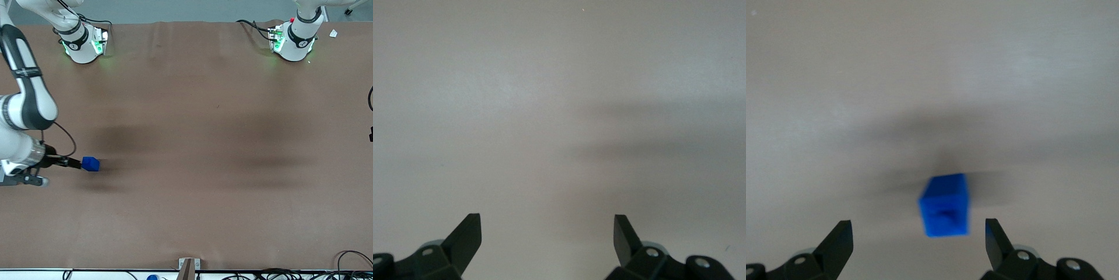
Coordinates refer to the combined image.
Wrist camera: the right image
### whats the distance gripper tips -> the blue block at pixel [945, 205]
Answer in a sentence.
The gap from the gripper tips to the blue block at pixel [945, 205] is around 87 millimeters.

